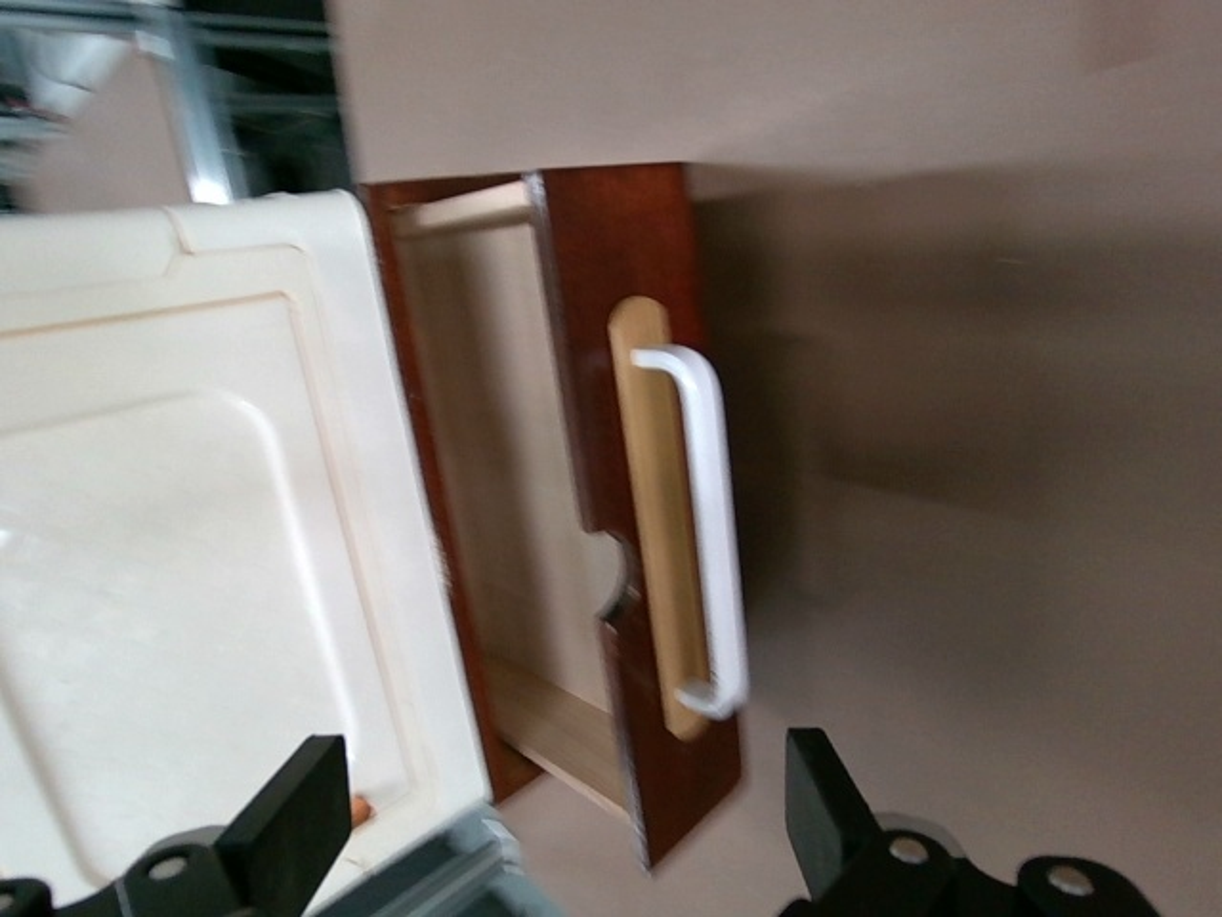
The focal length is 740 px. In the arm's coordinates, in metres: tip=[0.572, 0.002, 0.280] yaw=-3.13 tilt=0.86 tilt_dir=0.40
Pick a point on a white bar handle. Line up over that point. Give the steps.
White bar handle: pixel (705, 526)
Spot straight below the gripper: (1033, 396)
Offset right in the image: about -0.070 m
Offset up in the image: about -0.039 m
Image right, in the arm's axes = (cos(yaw), sin(yaw)) = (cos(-3.13), sin(-3.13)) = (-1.000, -0.012)
Image up, in the arm's axes = (-sin(yaw), cos(yaw)) = (0.012, -1.000)
Move = offset right * image right + offset up * image up = -0.070 * (-1.000, -0.012) + (-0.039) * (0.012, -1.000) = (0.070, 0.040) m
New position = tip + move = (0.572, 0.002) + (0.070, 0.040) = (0.642, 0.042) m
Length of the move = sqrt(0.070^2 + 0.040^2) = 0.081 m
Lined up before the move (within 0.02 m)? 0.081 >= 0.02, so no
